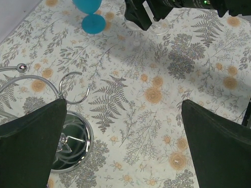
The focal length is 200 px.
**Question:** How far are the pincers' tips from the rack @ (73, 137), in m?
**Answer:** 0.364

